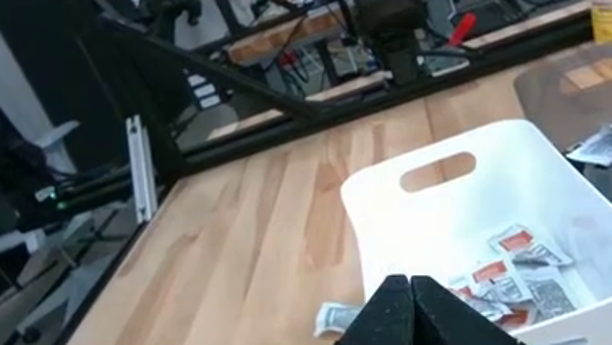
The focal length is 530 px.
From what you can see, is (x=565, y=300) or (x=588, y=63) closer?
(x=565, y=300)

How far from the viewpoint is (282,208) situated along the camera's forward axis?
0.574 m

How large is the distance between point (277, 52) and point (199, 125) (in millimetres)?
834

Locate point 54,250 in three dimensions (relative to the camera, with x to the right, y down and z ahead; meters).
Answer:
(-1.327, 0.422, 2.944)

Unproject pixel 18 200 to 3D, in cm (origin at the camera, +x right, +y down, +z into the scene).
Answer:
(-43.8, 4.5, 86.4)

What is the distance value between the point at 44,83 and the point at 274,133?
3.406 metres

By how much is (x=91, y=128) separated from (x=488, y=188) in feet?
12.260

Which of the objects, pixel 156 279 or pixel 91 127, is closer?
pixel 156 279

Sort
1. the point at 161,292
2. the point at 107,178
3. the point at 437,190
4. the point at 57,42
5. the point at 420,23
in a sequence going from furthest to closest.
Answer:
the point at 57,42
the point at 107,178
the point at 420,23
the point at 161,292
the point at 437,190

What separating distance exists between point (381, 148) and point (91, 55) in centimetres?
40.7

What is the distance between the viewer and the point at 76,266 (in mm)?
2773

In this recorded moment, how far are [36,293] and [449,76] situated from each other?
106.17 inches

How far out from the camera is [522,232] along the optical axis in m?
0.360

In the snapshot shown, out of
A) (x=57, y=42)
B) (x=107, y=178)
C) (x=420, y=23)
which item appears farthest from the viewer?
(x=57, y=42)

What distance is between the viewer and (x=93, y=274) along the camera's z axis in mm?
2514

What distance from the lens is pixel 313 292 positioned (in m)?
0.415

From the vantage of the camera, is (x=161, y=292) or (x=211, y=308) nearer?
(x=211, y=308)

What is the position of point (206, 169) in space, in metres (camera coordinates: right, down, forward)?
(-0.141, -0.003, 0.789)

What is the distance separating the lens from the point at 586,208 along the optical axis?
262 mm

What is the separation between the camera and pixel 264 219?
1.862 ft

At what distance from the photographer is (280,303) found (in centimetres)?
42.0

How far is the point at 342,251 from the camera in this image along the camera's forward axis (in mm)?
451

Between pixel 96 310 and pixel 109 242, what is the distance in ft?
8.680
